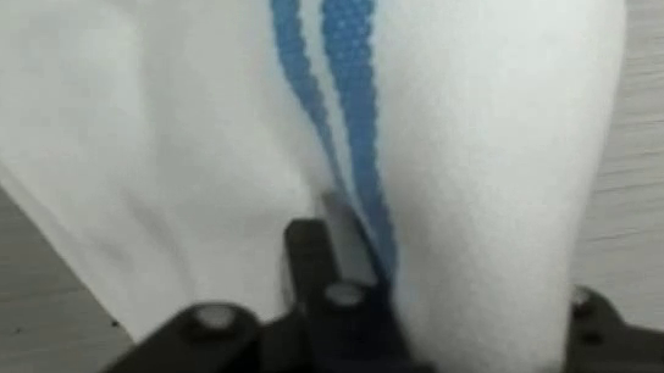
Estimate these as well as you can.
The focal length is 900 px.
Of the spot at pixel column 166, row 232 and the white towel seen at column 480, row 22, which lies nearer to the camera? the white towel seen at column 480, row 22
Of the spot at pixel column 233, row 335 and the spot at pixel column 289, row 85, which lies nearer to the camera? the spot at pixel column 233, row 335
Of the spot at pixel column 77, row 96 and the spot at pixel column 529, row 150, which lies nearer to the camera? the spot at pixel column 529, row 150
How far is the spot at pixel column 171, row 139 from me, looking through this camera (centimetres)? 18.6 cm
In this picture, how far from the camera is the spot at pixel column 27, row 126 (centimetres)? 18.7 cm
